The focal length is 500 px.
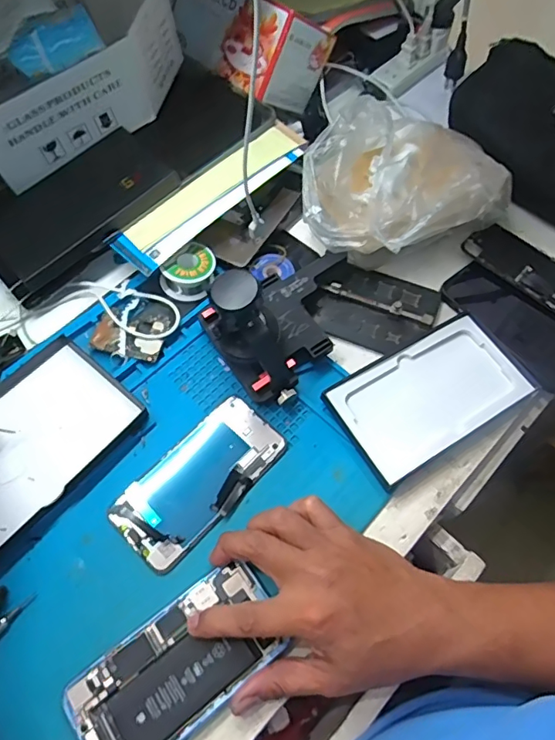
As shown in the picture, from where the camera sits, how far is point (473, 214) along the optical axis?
42.0cm

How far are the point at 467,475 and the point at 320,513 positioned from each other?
0.142 meters

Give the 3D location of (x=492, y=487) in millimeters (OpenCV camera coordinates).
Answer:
(503, 274, 1177)

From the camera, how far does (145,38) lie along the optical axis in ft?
1.592

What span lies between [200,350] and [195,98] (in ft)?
1.187

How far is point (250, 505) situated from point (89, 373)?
185 mm

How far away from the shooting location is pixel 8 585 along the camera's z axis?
1.223 feet

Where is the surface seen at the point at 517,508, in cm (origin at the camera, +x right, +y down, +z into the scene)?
(55.5, 31.9, 116.6)

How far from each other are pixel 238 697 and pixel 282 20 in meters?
0.624

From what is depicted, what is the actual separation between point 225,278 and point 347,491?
199mm

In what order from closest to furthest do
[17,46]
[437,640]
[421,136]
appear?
[437,640] < [17,46] < [421,136]

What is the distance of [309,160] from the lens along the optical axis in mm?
458

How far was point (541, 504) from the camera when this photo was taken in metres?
1.133

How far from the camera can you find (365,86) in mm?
659

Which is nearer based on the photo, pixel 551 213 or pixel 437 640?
pixel 437 640

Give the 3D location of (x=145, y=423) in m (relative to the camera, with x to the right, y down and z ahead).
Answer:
(-0.114, 0.046, 0.432)

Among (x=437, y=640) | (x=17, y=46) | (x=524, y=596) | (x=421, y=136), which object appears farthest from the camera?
(x=421, y=136)

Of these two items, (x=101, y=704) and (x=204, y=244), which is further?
(x=204, y=244)

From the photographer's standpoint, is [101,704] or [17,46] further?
[17,46]

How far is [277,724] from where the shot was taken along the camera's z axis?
1.405 feet

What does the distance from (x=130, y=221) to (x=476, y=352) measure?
354 millimetres

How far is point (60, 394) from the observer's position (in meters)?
0.441

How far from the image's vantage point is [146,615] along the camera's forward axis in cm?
37.5
